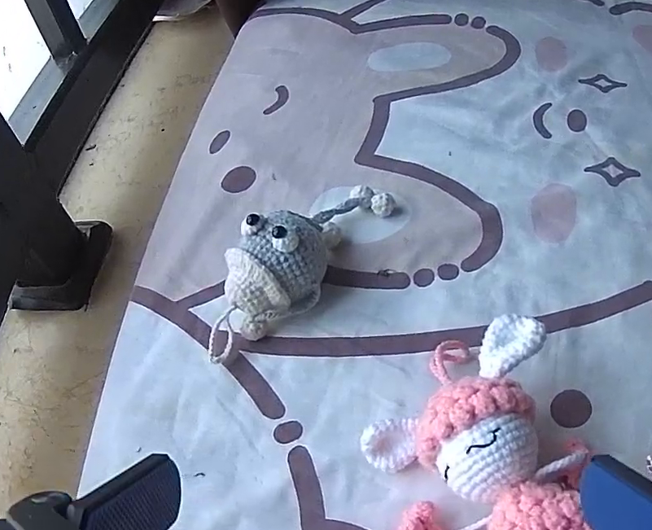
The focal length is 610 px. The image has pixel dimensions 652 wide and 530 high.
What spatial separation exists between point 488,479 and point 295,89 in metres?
0.34

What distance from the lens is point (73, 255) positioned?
457mm

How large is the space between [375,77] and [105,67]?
23.6cm

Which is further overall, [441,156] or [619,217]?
[441,156]

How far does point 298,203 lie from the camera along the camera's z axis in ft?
1.30

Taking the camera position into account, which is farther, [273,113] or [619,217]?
[273,113]

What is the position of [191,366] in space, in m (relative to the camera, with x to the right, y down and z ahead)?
(-0.078, 0.057, 0.341)

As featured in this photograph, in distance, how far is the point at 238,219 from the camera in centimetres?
39.7

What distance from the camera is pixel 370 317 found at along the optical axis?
0.33 m

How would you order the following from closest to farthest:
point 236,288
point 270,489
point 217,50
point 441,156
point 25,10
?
point 270,489
point 236,288
point 441,156
point 25,10
point 217,50

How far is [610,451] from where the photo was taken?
10.36 inches

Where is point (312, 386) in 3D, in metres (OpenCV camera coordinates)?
(-0.007, 0.064, 0.317)

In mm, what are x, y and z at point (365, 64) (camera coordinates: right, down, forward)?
(29, -162, 472)

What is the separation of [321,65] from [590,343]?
1.018 ft

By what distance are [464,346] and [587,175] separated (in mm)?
152

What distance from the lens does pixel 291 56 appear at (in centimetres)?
49.7

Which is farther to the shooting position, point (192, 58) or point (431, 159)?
point (192, 58)

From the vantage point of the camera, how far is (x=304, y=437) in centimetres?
30.1

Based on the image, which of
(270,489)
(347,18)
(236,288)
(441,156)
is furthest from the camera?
(347,18)

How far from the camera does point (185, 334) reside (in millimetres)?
355

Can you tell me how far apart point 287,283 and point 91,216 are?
10.77 inches

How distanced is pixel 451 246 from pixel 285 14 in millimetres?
315

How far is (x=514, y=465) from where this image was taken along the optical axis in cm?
23.2
